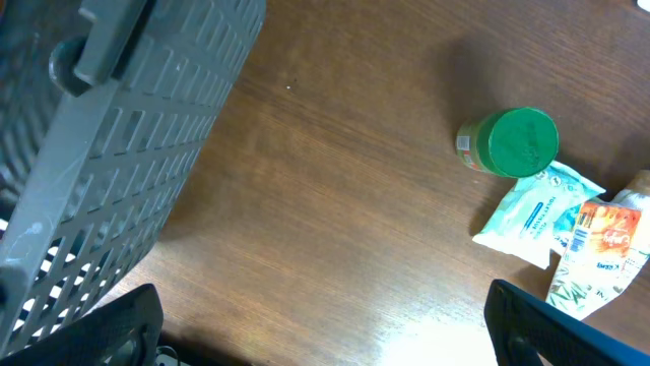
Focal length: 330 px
Distance from camera: which is greater, the grey basket @ x=122, y=132 or the spot at pixel x=555, y=64?
The spot at pixel x=555, y=64
Next, the distance between the grey basket @ x=122, y=132 and the spot at pixel x=239, y=73.
About 8.7 inches
What's the camera depth reading for the spot at pixel x=519, y=23?
About 14.5 inches
what depth is the spot at pixel x=428, y=107 at
About 15.0 inches
how about the spot at pixel x=511, y=54, is it farther than 20 inches from the camera
No
What distance separates the spot at pixel x=239, y=73 from the camera?
About 14.5 inches
I'd like the distance from the camera to the spot at pixel x=223, y=123.
About 15.1 inches
Work out how far the spot at pixel x=575, y=308 is from the camera's viewpoint.
About 14.6 inches
